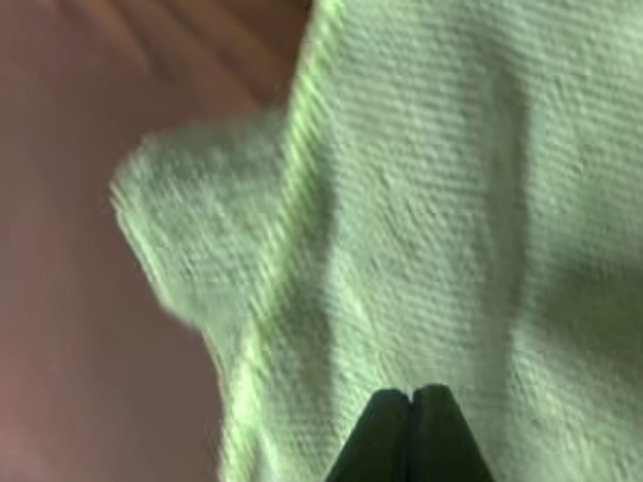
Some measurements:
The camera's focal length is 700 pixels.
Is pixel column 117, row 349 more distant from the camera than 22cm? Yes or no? yes
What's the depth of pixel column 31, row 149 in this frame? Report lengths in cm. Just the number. 29.3
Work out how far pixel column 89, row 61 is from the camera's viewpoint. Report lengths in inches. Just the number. 10.2
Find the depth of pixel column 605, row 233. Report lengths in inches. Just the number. 5.4
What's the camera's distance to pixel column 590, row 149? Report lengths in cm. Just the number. 13.4
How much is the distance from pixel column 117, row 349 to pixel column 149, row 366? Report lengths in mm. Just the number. 19
